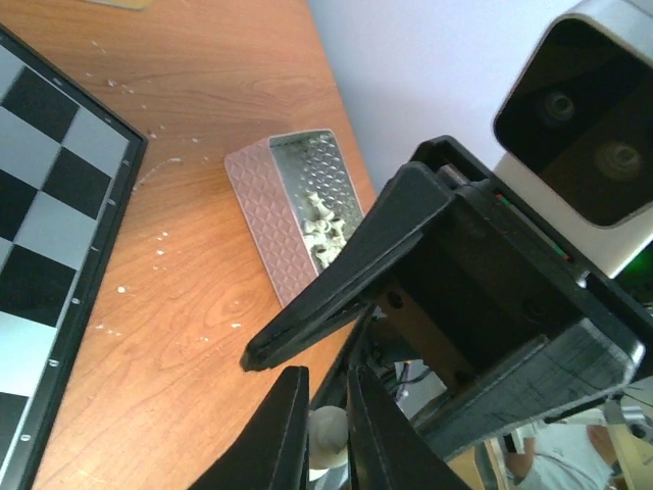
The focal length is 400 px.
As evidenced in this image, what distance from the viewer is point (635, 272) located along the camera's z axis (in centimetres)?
20.1

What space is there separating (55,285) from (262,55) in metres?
0.39

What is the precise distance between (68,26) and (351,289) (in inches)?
10.92

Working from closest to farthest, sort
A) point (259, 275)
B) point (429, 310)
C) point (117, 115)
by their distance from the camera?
1. point (429, 310)
2. point (117, 115)
3. point (259, 275)

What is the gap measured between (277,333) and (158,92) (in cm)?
28.6

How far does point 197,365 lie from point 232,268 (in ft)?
0.29

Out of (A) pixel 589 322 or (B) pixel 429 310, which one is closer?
(A) pixel 589 322

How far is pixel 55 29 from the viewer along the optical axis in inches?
9.82

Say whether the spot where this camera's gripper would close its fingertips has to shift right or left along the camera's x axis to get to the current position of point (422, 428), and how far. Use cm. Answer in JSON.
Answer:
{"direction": "right", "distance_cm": 2.3}

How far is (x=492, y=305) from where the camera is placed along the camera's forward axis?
13.4 cm

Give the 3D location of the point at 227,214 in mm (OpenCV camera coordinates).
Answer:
(-85, -28, 354)

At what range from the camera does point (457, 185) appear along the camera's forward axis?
0.14 metres

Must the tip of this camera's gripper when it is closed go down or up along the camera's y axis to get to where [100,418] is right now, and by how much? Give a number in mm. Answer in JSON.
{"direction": "down", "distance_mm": 59}

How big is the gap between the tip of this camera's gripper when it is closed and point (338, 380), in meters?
0.37

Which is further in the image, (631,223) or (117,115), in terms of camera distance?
(117,115)

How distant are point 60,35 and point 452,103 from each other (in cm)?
61.9

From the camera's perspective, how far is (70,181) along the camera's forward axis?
0.22m

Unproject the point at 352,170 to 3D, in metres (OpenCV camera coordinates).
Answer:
(0.049, -0.125, 0.663)

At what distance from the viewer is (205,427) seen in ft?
0.90

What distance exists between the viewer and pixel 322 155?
0.51 metres

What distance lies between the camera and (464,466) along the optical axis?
696 mm

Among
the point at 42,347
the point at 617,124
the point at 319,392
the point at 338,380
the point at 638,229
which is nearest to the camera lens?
the point at 617,124

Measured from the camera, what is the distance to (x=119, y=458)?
8.63 inches

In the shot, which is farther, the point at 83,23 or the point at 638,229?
the point at 83,23

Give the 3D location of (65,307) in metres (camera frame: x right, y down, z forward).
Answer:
(-0.129, 0.031, 0.198)

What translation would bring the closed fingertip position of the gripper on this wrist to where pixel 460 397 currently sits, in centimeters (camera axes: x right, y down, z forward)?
(3.3, 0.3, 0.4)

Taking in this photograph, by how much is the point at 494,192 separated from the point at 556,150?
33 mm
